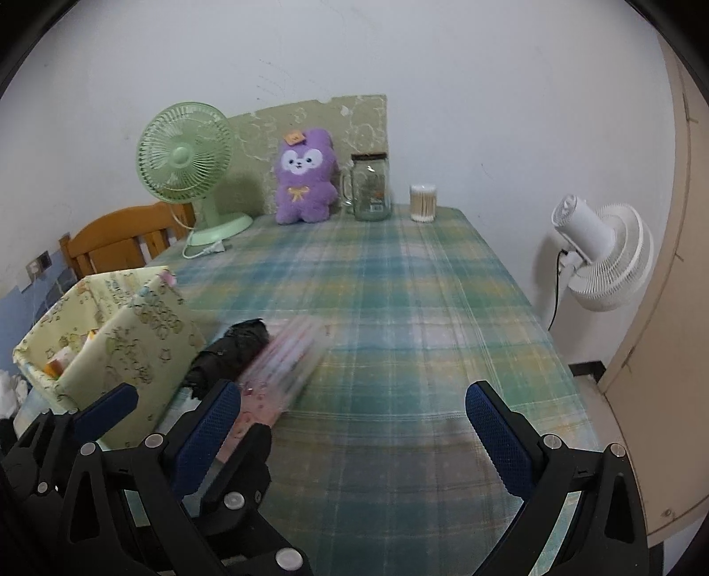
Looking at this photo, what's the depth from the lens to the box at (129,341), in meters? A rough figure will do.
0.15 meters
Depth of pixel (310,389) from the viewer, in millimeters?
210 millimeters
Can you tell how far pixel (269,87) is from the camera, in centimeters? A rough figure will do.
47 centimeters
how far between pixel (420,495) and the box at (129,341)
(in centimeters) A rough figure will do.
23 centimeters
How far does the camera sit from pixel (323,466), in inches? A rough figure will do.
6 inches
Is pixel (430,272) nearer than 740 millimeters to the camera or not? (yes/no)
Yes
